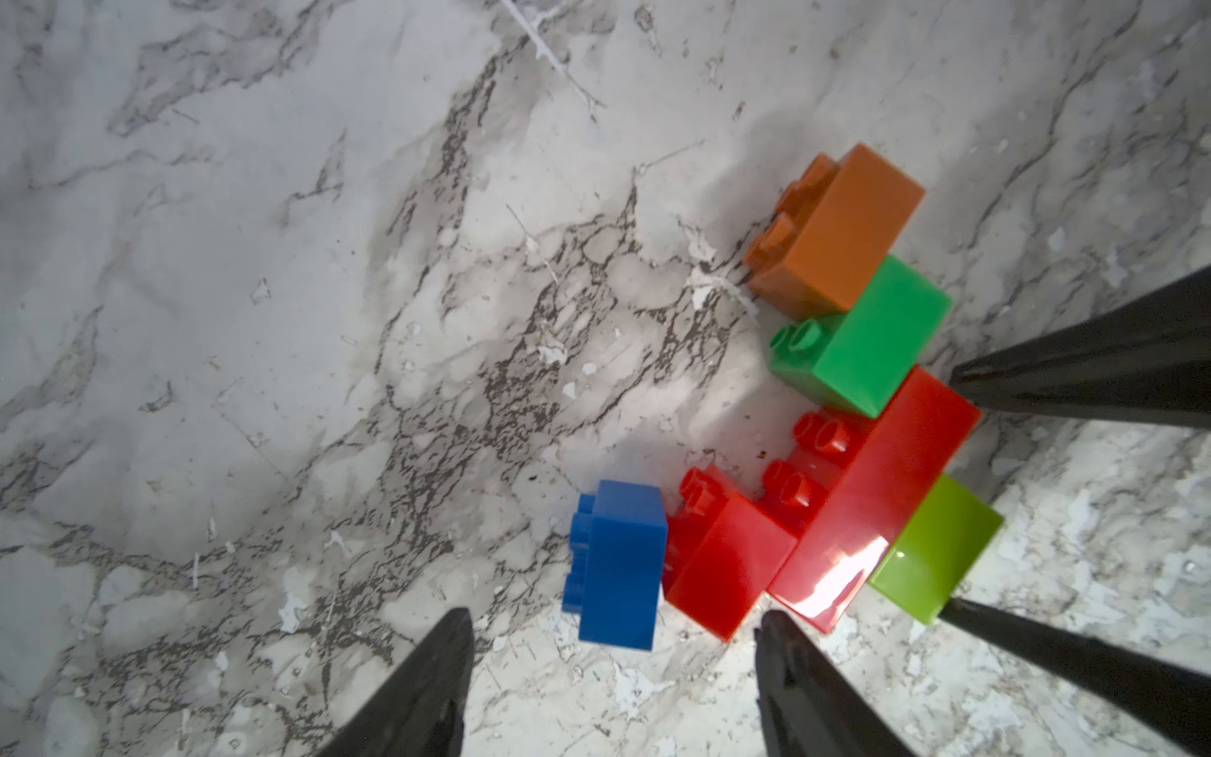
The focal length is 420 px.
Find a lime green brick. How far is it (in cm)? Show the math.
Location: (952, 527)
Opposite edges: (897, 604), (974, 495)
Size in the image = √((974 - 897)² + (604 - 495)²) = 133 px
True size ≈ 3.2 cm
Depth = focal length · true size / size in the image = 420 · 3.2 / 133 = 10.1 cm
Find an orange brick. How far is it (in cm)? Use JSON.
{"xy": [822, 248], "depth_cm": 9.8}
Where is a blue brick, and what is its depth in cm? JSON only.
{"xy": [620, 527], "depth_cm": 10.1}
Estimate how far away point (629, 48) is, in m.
0.127
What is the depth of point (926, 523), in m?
0.107
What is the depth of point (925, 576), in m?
0.109
